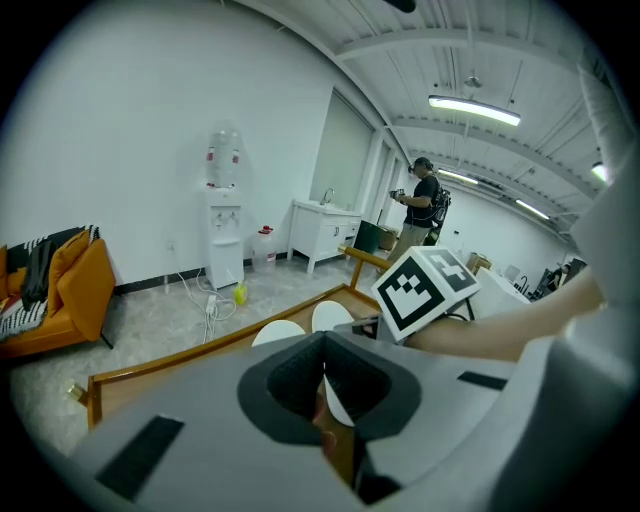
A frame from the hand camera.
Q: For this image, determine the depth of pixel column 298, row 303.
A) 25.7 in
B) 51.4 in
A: B
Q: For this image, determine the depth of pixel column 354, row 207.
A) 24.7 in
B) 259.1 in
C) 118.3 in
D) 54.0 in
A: C
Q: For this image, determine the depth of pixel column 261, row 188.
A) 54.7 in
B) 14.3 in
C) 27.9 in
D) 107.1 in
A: A
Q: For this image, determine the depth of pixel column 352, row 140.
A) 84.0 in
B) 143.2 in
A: A
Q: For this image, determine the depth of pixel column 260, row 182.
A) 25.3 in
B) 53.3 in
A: B
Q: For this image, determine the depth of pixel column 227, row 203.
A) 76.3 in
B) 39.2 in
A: B
